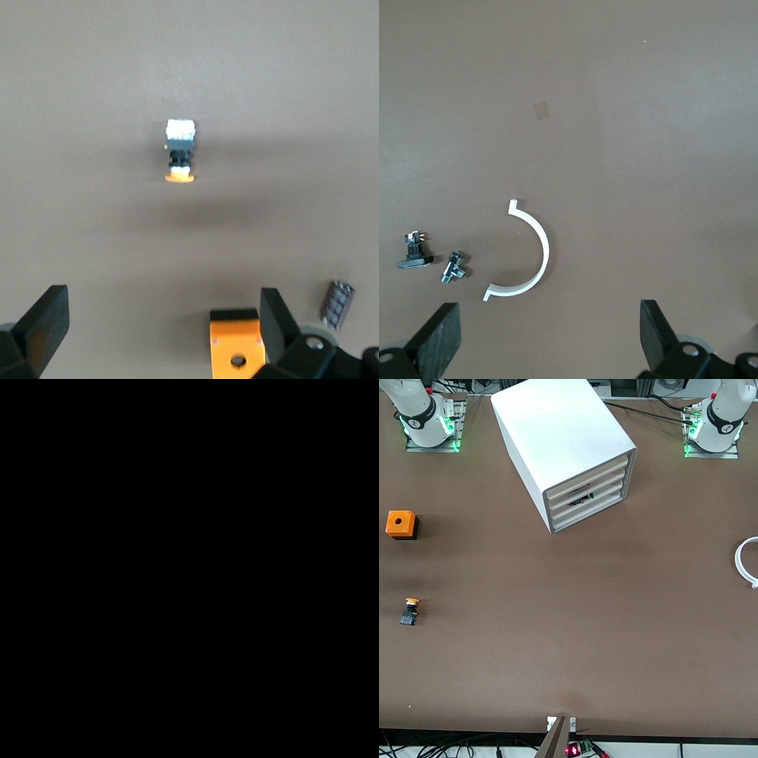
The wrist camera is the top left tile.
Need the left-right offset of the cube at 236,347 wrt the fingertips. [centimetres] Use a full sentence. Measured left/right from the fingertips, the cube at 236,347 sits 7.6 centimetres right.
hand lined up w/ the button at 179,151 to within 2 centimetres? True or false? false
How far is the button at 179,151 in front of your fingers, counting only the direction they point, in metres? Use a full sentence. The approach depth from the fingertips to the button at 179,151 is about 0.273 metres.
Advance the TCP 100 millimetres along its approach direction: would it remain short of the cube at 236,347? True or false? true
